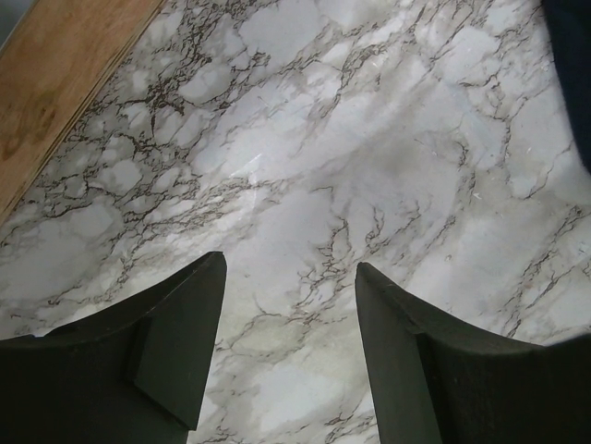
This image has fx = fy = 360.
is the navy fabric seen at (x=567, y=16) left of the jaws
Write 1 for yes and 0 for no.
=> 0
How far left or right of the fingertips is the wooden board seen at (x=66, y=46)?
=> Best guess: 15.2 cm to the left.
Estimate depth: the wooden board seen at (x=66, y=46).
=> Maybe 24.5 cm.
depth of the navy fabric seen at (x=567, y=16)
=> It's roughly 25.1 cm from the lens.
